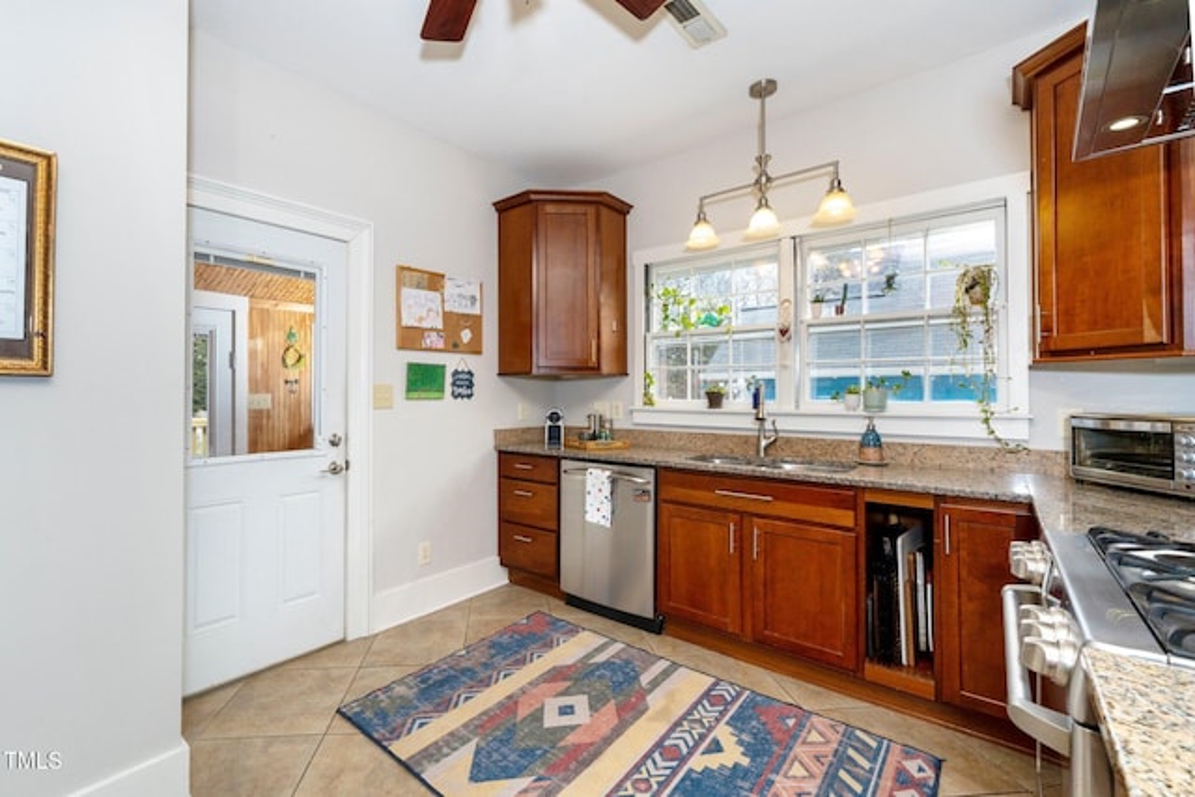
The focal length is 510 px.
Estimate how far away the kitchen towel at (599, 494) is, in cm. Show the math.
Opposite edges: (598, 468), (598, 525)
Physical size ≈ 31.4 cm
Apparent size = 525 − 468 = 57 px
Depth = focal length × physical size ÷ apparent size = 510 × 31.4 ÷ 57 = 280.9 cm
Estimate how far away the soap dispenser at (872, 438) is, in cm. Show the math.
Opposite edges: (870, 416), (870, 465)
Physical size ≈ 23.5 cm
Apparent size = 465 − 416 = 49 px
Depth = focal length × physical size ÷ apparent size = 510 × 23.5 ÷ 49 = 244.6 cm
